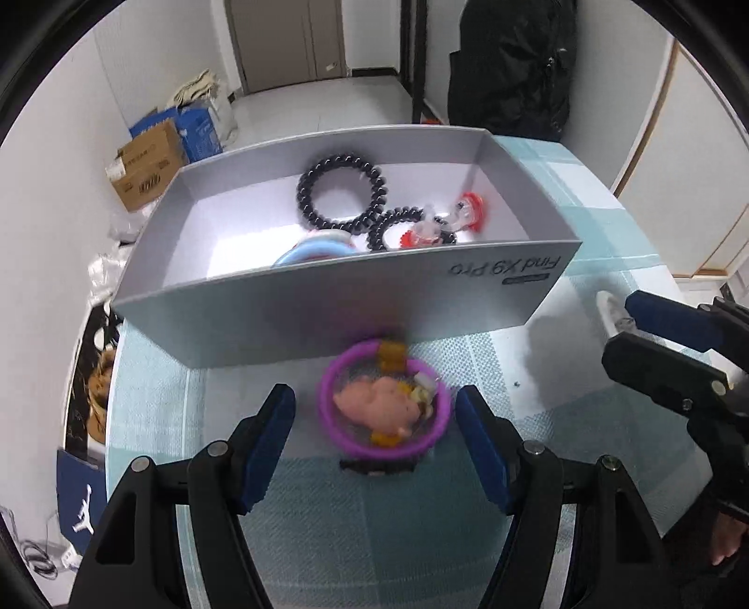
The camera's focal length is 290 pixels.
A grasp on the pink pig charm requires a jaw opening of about 2.1 cm.
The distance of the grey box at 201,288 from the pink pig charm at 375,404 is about 7.2 cm.
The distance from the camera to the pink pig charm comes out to 10.2 cm.
